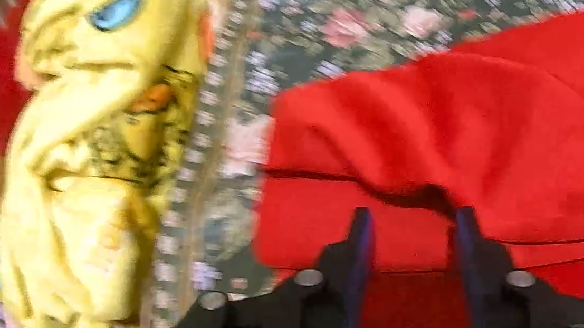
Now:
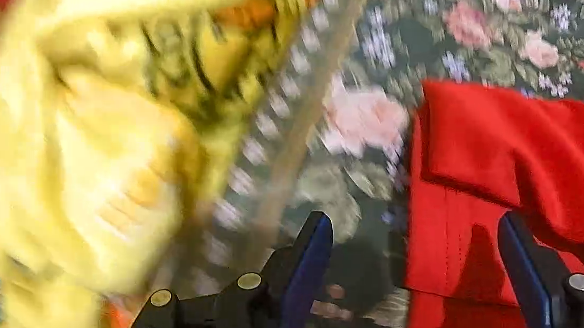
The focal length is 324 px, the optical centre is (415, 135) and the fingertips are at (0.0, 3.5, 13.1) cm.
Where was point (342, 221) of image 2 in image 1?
[245, 228]
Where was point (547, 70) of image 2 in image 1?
[427, 36]
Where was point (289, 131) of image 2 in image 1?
[201, 172]
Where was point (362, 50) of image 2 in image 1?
[249, 90]
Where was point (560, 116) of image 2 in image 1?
[400, 77]
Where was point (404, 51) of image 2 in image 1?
[283, 76]
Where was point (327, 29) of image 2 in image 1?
[221, 83]
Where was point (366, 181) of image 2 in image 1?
[258, 193]
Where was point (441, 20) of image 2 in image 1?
[319, 35]
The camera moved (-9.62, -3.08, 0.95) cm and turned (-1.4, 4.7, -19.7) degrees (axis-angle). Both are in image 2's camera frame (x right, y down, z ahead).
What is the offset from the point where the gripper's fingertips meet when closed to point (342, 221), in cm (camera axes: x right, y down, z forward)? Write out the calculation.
Same point in image 1: (245, 228)
Lens distortion: too large to triangulate
Depth ≈ 15.3 cm
Right of the camera ≈ -3.6 cm
Down from the camera ≈ 4.2 cm
Offset = (right, down, depth) - fingertips = (-3.6, 4.2, 15.3) - (0.0, 3.5, 13.1) = (-3.6, 0.7, 2.2) cm
Between the fingers? no
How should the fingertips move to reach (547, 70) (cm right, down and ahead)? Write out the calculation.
Same point in image 1: (427, 36)
Lens distortion: too large to triangulate
Depth ≈ 25.8 cm
Right of the camera ≈ 11.3 cm
Down from the camera ≈ -5.6 cm
Offset = (right, down, depth) - fingertips = (11.3, -5.6, 25.8) - (0.0, 3.5, 13.1) = (11.3, -9.1, 12.7) cm
Between the fingers? no
